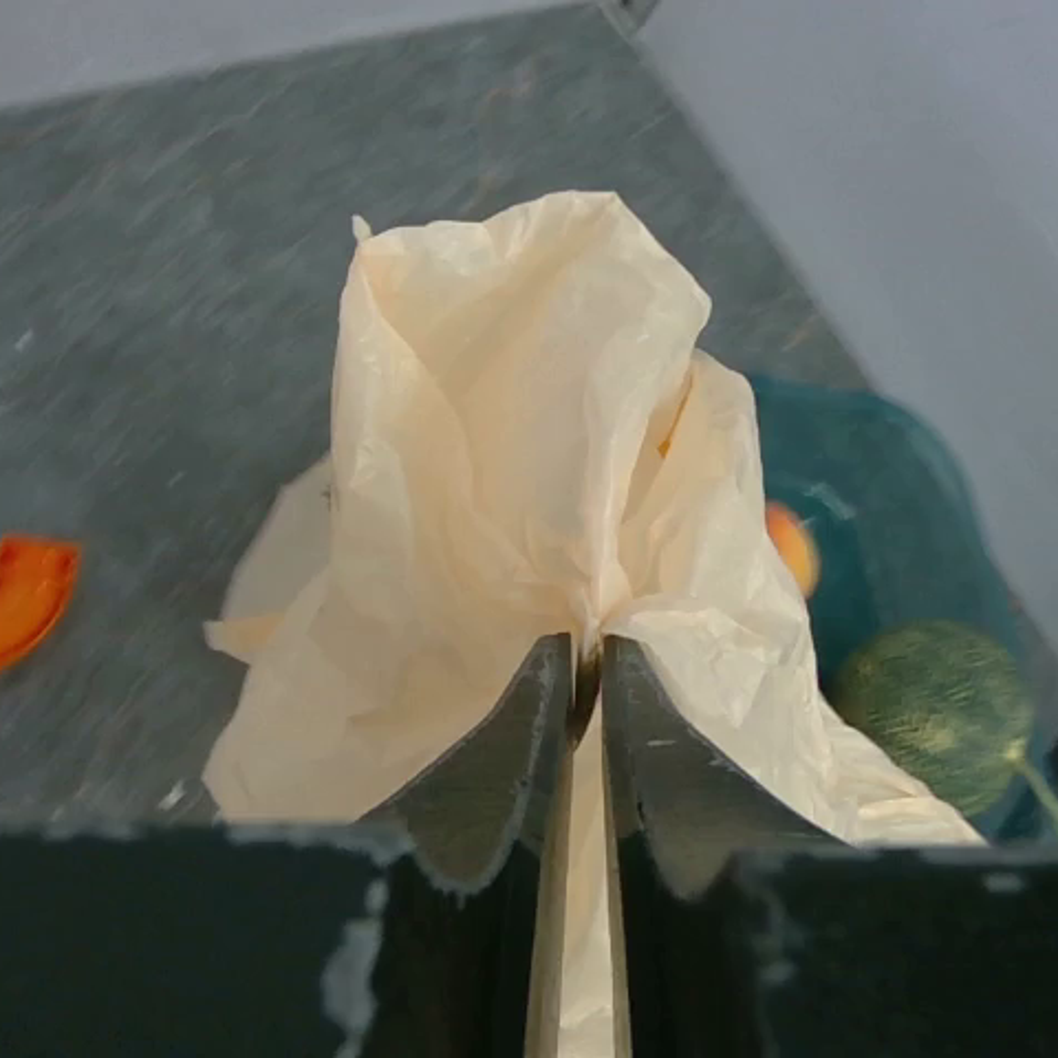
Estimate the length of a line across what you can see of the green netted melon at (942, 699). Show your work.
True span: about 9.8 cm
Edge pixels: (870, 641), (1009, 753)
Span in pixels = sqrt((1009 - 870)^2 + (753 - 641)^2) = 179 px
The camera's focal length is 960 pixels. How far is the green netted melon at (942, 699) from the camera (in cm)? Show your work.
Depth = focal length * true span / span in pixels = 960 * 9.8 / 179 = 52.6 cm
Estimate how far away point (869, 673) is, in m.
0.563
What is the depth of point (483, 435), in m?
0.138
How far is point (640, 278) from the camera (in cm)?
13.3
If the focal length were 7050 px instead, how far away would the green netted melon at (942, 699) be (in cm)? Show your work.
Depth = focal length * true span / span in pixels = 7050 * 9.8 / 179 = 386.0 cm
